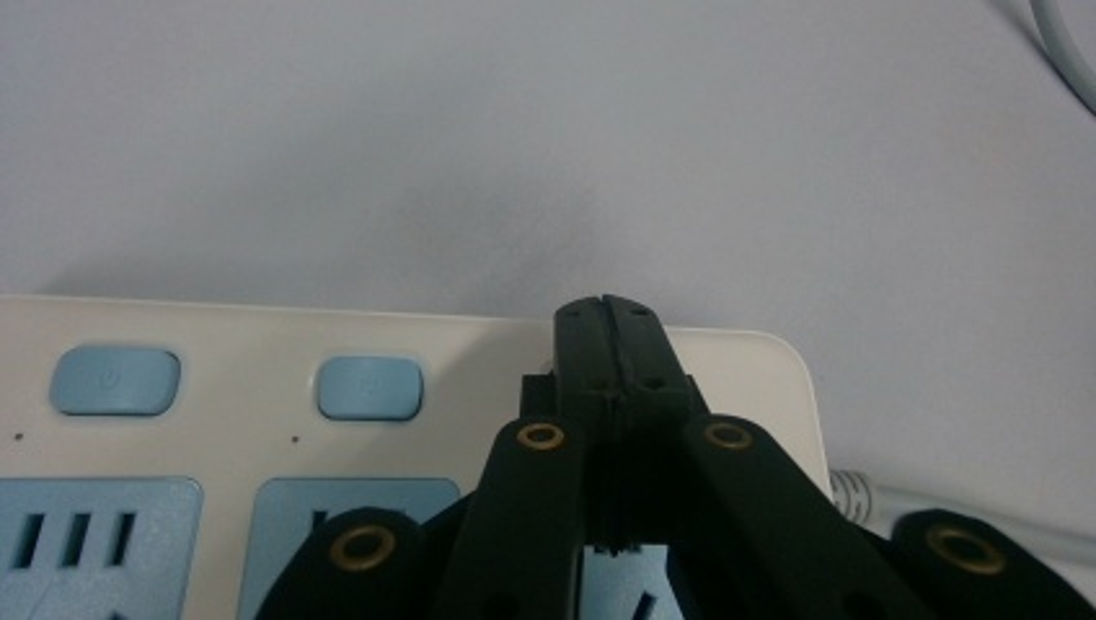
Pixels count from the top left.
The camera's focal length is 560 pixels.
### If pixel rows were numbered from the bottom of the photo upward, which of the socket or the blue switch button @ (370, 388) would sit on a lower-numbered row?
The socket

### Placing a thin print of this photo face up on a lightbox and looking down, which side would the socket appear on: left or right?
Left

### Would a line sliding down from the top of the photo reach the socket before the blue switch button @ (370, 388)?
No

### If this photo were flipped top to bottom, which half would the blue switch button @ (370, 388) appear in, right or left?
Left

